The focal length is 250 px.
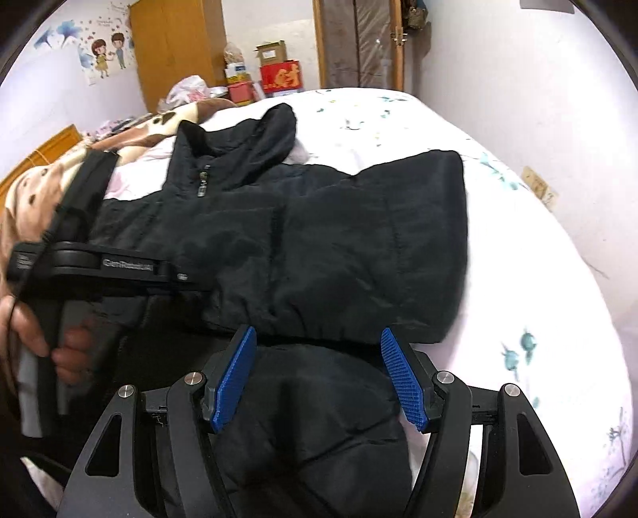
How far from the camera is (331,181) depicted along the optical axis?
1.028 ft

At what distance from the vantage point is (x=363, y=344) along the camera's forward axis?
0.543 feet

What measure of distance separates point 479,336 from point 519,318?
0.05m

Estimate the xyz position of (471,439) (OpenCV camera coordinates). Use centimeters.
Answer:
(11.2, 12.6, 11.9)

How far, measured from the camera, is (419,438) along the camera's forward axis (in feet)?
0.41

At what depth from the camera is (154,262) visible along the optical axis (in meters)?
0.13

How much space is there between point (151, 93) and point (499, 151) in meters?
2.94

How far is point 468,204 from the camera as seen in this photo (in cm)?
25.8

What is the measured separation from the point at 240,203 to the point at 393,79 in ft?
10.10

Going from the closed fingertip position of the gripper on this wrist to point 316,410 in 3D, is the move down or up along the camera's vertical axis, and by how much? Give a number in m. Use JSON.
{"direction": "down", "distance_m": 0.053}

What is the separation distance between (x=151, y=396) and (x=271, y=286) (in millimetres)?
135

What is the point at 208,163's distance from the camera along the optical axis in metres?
0.43

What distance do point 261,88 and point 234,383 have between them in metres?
2.77

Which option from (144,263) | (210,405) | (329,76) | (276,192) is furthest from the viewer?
(329,76)

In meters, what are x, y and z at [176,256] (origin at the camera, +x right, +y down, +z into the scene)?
(-0.155, -0.012, 0.238)

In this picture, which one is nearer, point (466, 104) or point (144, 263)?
point (144, 263)

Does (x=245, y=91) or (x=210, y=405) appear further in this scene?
(x=245, y=91)

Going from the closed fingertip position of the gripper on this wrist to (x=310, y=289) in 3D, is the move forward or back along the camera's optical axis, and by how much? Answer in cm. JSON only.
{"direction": "forward", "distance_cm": 4.6}

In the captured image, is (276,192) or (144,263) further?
(276,192)

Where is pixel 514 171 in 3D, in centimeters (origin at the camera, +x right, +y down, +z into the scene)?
(102.2, -49.6, 89.1)

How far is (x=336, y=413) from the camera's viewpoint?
0.13m

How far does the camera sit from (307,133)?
509mm

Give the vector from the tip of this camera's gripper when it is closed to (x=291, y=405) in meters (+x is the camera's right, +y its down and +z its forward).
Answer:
(-0.018, 0.053, 0.011)

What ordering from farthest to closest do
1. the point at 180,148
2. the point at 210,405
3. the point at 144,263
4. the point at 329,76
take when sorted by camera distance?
1. the point at 329,76
2. the point at 180,148
3. the point at 144,263
4. the point at 210,405

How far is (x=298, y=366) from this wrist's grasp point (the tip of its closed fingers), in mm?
49

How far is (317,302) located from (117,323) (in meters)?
0.24

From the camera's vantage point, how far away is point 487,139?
1064 mm
